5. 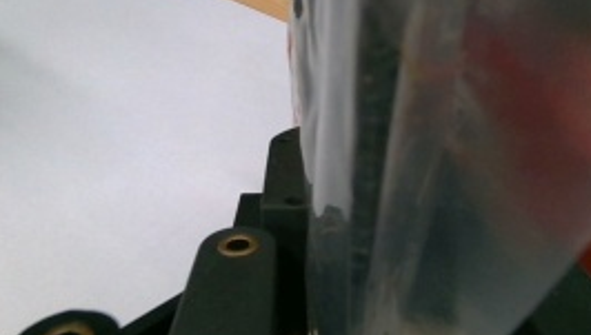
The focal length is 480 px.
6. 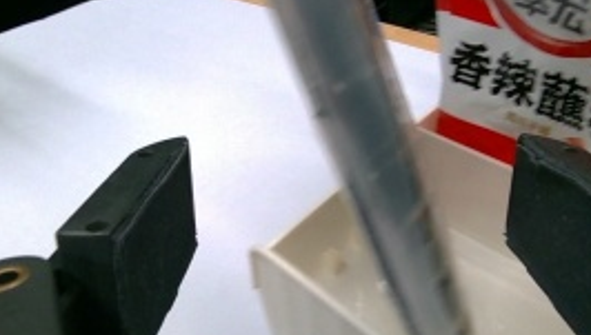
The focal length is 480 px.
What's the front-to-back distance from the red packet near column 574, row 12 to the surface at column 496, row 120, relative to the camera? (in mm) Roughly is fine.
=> 62 mm.
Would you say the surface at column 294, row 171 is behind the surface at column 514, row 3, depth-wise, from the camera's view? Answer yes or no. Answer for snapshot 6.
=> Yes.
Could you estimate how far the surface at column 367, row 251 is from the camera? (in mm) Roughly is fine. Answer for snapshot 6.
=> 292 mm.
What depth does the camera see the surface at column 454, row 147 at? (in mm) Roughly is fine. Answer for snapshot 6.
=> 271 mm.
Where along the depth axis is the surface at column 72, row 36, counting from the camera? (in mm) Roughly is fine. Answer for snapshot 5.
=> 505 mm.
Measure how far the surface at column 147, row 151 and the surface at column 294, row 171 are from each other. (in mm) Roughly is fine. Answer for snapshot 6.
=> 276 mm.
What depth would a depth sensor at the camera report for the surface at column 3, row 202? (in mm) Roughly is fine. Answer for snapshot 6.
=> 360 mm.
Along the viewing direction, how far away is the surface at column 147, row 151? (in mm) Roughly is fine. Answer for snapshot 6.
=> 91 mm.
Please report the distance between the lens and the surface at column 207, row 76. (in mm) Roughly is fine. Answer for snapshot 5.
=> 455 mm.
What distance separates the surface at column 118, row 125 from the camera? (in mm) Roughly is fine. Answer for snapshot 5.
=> 413 mm.
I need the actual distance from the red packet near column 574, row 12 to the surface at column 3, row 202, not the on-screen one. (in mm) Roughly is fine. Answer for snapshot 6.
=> 384 mm.
